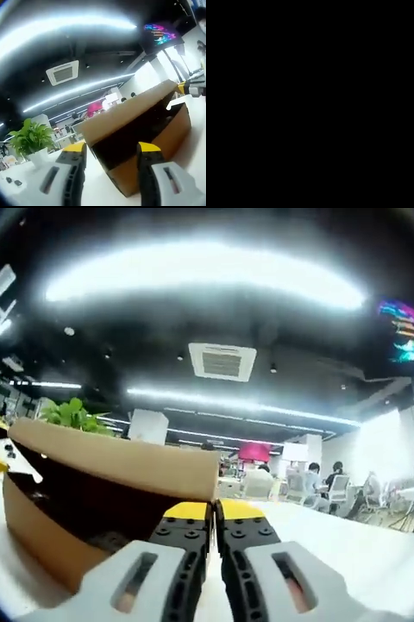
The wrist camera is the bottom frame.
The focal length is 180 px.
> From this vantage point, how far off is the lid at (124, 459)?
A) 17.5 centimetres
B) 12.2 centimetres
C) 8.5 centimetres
B
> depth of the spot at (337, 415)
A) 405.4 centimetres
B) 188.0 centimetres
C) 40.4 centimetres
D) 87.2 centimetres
A
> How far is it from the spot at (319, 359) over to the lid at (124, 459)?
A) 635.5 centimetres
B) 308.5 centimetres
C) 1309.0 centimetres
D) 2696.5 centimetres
B
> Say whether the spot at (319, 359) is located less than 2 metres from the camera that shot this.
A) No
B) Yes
A
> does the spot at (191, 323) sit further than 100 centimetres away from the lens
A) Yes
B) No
A
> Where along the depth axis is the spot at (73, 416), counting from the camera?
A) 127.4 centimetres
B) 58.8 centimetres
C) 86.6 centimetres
B
